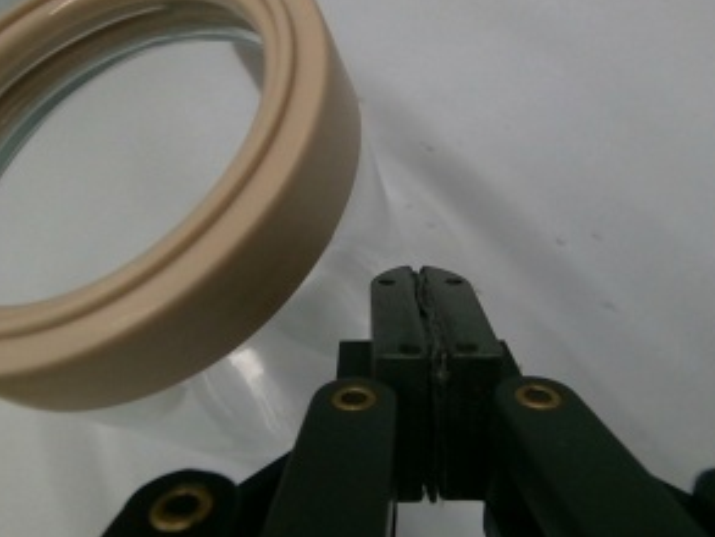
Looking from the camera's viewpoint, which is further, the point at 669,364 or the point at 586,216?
the point at 586,216

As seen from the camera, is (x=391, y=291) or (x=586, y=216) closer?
(x=391, y=291)

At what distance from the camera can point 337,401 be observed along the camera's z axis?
2.74 inches

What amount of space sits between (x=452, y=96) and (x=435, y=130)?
0.051 feet

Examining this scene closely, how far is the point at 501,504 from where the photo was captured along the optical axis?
0.069m

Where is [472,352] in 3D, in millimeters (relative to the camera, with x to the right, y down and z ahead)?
(16, 12, 75)

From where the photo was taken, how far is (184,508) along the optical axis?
5.7 cm

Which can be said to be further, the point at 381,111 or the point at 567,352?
the point at 381,111

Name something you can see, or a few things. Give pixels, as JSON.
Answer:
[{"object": "ring", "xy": [98, 189]}]

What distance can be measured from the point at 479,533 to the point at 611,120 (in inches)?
4.97

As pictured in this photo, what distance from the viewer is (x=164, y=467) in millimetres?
150

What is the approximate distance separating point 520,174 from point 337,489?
13.2 cm

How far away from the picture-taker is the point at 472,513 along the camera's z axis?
0.126 meters

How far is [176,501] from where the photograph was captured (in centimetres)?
5.7

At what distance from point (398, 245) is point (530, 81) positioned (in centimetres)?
7.4

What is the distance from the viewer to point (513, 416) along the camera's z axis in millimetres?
65

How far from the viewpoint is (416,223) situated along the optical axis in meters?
0.165

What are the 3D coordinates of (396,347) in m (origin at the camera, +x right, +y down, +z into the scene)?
(0.006, 0.012, 0.079)
